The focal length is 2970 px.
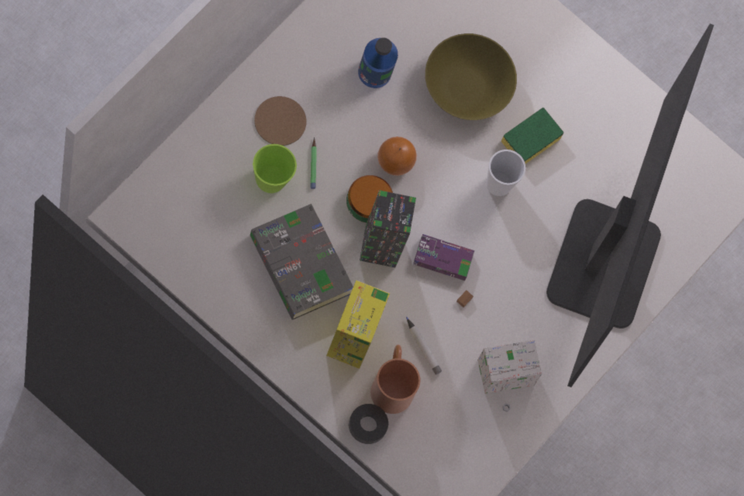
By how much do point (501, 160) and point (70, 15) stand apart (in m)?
1.319

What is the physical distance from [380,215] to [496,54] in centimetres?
48.2

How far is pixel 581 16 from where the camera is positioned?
21.524 feet

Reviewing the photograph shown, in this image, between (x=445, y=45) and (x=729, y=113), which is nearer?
(x=445, y=45)

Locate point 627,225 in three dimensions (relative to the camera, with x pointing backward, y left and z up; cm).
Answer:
(-524.4, -45.1, 3.9)

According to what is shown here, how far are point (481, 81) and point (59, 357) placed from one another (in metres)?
0.977

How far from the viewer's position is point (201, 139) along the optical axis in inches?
216.24

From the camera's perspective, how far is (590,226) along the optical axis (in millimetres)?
5525

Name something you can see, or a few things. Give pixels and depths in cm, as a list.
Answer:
- coaster (280, 120): 552.0 cm
- cup (273, 167): 548.9 cm

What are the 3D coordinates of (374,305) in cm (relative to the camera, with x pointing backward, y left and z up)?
(-525.8, -0.5, -10.2)

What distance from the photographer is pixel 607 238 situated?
5319mm

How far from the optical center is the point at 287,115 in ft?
18.127

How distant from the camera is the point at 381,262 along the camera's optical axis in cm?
544.4

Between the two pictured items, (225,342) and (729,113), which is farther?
(729,113)

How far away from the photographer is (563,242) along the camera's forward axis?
550.9 centimetres

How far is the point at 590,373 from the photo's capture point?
214.34 inches

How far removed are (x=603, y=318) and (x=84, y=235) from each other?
0.896 metres
